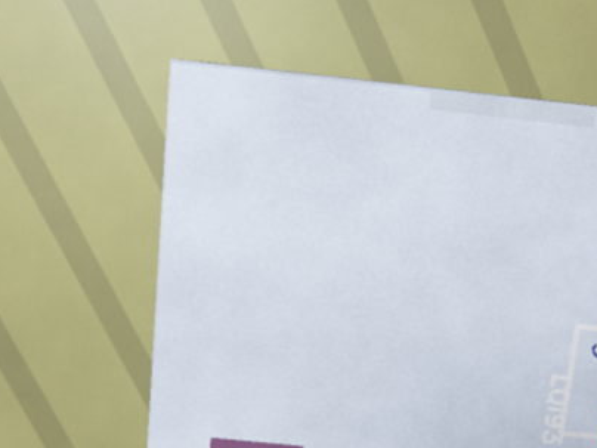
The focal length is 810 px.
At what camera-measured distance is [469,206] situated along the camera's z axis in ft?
0.658

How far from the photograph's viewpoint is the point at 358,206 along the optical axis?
0.666 ft

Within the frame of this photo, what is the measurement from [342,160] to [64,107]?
10.0 centimetres

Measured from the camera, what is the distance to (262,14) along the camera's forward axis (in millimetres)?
246

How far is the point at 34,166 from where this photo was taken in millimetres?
260

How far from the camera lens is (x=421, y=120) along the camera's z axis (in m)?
0.198

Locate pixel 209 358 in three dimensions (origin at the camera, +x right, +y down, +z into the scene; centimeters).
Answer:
(-2.3, 3.5, 21.4)

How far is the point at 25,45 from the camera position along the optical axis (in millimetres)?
254

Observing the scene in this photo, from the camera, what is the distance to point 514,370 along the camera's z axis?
8.16 inches

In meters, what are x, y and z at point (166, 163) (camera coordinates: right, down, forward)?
(-0.032, -0.015, 0.205)

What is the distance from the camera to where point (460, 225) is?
20.2cm
